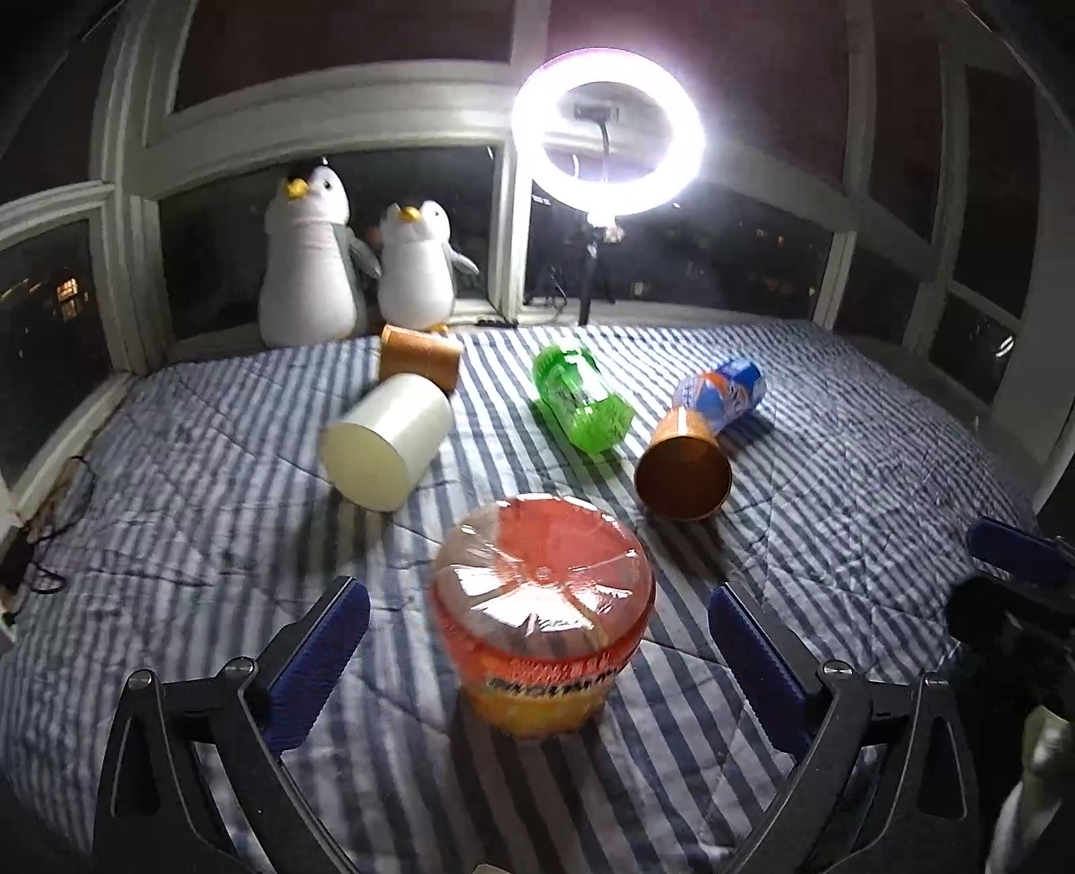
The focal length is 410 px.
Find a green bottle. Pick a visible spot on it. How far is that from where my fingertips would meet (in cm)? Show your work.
Where the fingertips would meet: at (538, 565), depth ≈ 13.1 cm
Green bottle: at (591, 414), depth ≈ 34.4 cm
Forward = object depth - fingertip depth = 34.4 - 13.1 = 21.3 cm
Right of the fingertips ≈ 4.4 cm
Down from the fingertips ≈ -7.1 cm
Straight-line distance = sqrt(forward^2 + right^2 + down^2) = sqrt(21.3^2 + 4.4^2 + (-7.1)^2) = 22.9 cm
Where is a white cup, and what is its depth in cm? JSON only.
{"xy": [378, 450], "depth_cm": 25.9}
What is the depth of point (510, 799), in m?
0.142
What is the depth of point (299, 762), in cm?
13.7
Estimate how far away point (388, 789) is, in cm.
13.8
